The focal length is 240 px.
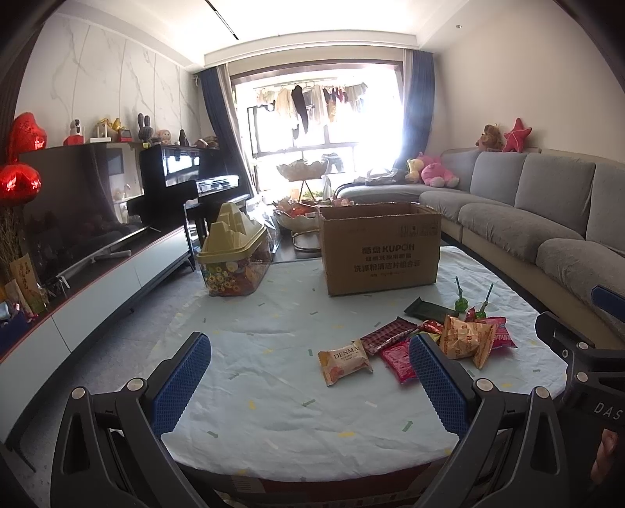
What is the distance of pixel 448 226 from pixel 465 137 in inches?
62.40

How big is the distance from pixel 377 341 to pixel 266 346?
0.541 feet

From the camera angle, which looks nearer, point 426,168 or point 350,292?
point 350,292

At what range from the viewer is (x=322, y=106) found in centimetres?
298.4

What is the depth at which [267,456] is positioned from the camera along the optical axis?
17.9cm

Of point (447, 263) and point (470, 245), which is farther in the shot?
point (470, 245)

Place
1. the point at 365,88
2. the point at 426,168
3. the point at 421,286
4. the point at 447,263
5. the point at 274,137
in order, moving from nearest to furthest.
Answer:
the point at 421,286
the point at 447,263
the point at 426,168
the point at 365,88
the point at 274,137

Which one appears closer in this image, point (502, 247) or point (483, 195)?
point (502, 247)

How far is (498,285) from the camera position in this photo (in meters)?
0.405

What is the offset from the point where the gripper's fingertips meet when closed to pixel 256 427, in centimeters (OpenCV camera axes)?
(-5.8, 14.1, 8.3)

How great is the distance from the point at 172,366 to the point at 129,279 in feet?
4.605

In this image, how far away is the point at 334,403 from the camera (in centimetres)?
23.9

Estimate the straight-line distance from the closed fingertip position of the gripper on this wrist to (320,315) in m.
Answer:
0.285

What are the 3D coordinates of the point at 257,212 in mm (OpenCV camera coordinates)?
(-179, -181, 794)

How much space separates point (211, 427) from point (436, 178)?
2.581 metres

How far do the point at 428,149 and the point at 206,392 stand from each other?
10.935 ft

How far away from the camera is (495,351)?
0.251 metres

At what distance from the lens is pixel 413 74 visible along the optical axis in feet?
6.902

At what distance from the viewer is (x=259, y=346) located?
348 millimetres

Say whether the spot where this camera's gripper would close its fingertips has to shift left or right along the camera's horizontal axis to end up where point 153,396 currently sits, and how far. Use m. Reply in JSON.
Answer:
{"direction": "left", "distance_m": 0.052}

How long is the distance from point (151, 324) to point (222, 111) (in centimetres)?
259.5

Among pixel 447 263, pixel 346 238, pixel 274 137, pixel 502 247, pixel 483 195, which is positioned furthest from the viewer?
pixel 274 137

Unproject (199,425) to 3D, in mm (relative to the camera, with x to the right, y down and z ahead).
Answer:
(-127, 184, 211)

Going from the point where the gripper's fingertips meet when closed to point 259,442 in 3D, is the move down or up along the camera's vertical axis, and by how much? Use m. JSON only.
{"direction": "down", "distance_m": 0.147}

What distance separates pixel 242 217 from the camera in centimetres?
53.8

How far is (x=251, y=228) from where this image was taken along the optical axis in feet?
1.850

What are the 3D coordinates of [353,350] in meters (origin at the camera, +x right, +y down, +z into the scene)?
(0.055, 0.105, 0.282)
